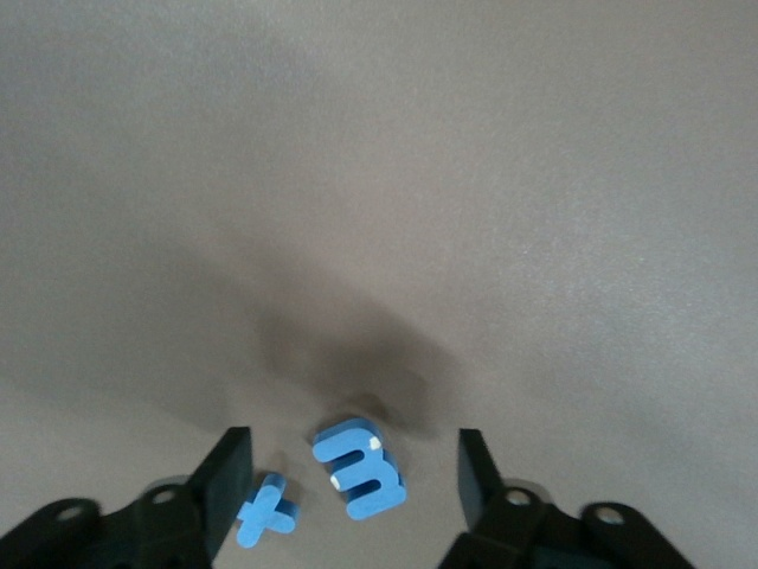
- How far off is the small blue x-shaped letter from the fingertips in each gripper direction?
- left by 3.2 centimeters / down by 2.0 centimeters / forward by 0.3 centimeters
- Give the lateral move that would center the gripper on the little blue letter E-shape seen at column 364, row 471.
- right by 0.4 centimeters
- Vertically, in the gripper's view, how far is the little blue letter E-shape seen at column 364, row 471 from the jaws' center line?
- down by 0.3 centimeters
